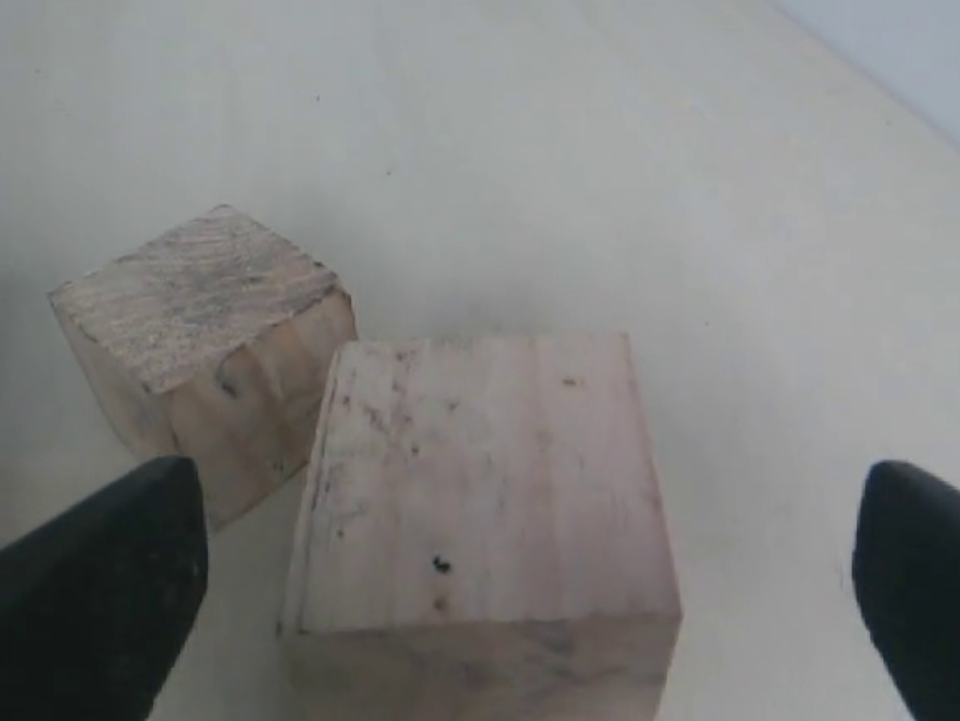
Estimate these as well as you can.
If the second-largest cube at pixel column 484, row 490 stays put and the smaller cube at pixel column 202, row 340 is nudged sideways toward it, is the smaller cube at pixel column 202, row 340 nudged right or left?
right
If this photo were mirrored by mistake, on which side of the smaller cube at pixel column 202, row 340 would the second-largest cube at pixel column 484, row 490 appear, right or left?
left
